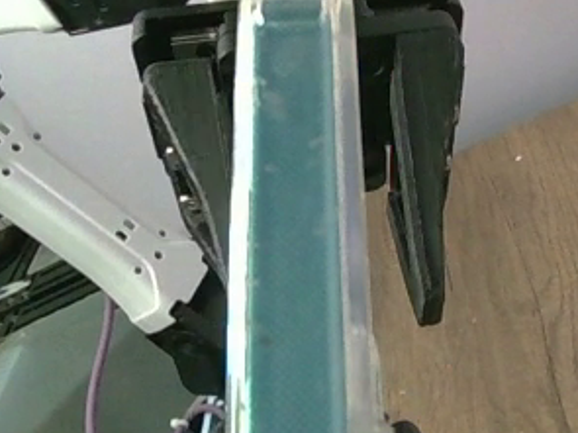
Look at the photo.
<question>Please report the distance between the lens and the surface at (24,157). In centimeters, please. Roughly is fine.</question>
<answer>52 cm</answer>
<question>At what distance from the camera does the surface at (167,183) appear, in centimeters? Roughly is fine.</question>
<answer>92 cm</answer>
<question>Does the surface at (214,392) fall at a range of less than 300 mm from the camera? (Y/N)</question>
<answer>N</answer>
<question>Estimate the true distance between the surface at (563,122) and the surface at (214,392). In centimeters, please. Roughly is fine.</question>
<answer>41 cm</answer>
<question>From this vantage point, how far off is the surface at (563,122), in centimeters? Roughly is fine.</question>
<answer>71 cm</answer>
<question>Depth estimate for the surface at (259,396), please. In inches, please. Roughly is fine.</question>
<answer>2 in</answer>
